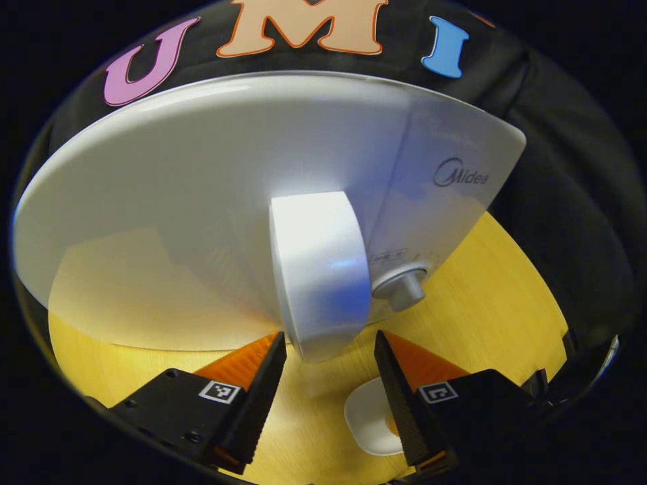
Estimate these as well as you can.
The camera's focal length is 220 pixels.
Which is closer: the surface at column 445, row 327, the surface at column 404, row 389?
surface at column 404, row 389
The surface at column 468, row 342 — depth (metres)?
0.216
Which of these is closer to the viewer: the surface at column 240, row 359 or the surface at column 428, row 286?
surface at column 240, row 359
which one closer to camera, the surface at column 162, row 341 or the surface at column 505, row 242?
surface at column 162, row 341
